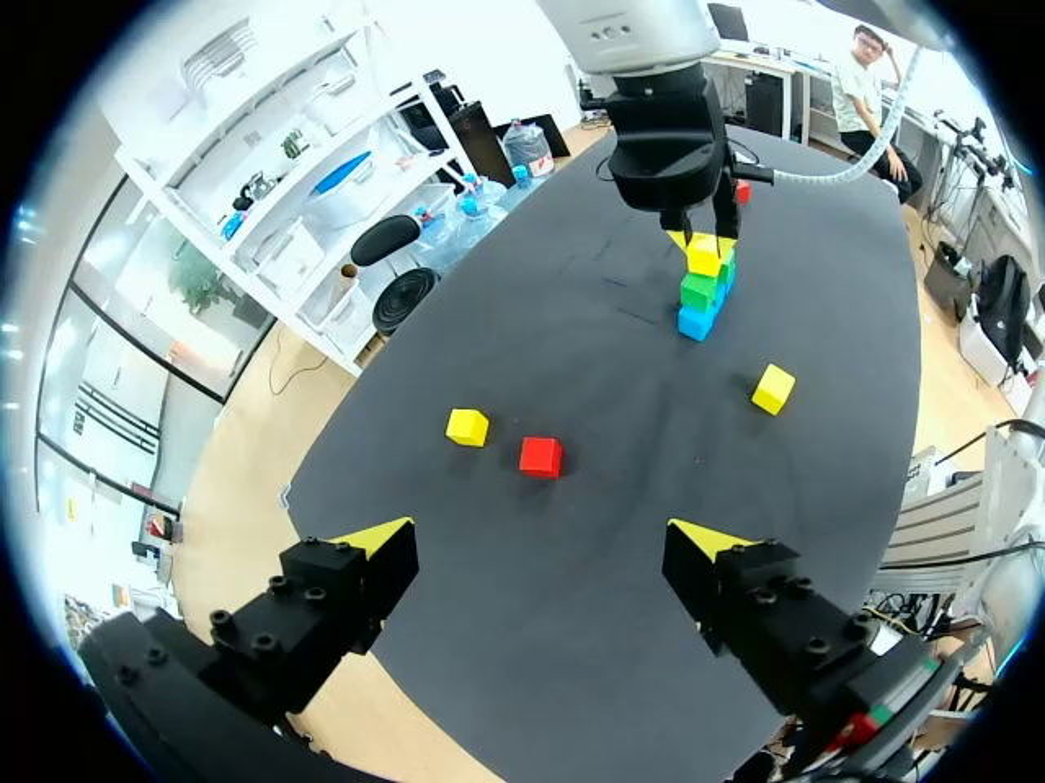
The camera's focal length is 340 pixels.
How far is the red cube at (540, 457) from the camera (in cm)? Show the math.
Real span ≈ 3.7 cm
Edge pixels: (520, 457), (560, 457)
Apparent span = 560 - 520 = 40 px
Depth = focal length × real span / apparent span = 340 × 3.7 / 40 = 31.4 cm
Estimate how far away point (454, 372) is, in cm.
41.6
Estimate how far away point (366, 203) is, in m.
1.16
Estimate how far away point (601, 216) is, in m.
0.47
